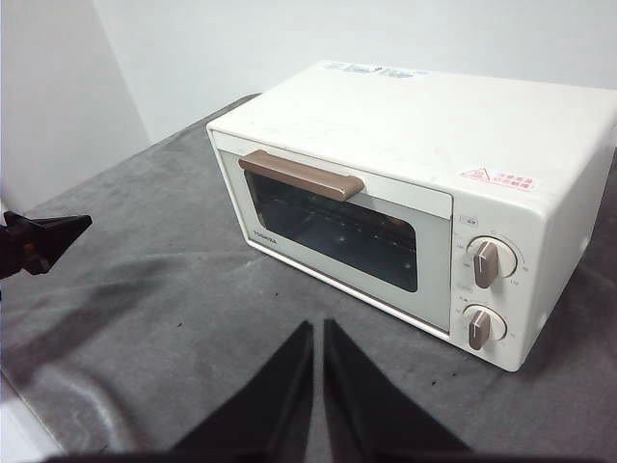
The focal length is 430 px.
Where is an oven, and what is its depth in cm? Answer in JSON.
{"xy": [405, 193], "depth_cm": 35.0}
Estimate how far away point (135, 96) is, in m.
1.417
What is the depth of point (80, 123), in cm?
135.6
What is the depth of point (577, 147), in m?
0.332
